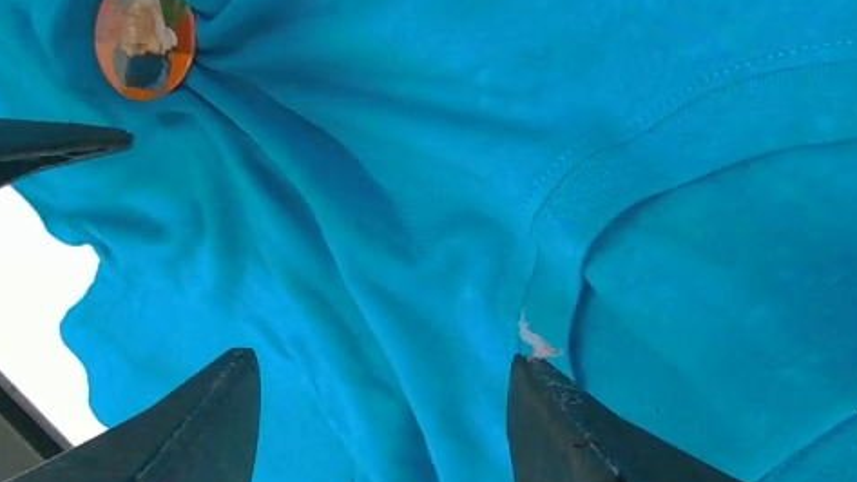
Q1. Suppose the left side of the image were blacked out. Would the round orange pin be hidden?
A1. yes

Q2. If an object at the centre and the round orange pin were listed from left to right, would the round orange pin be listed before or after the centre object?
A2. before

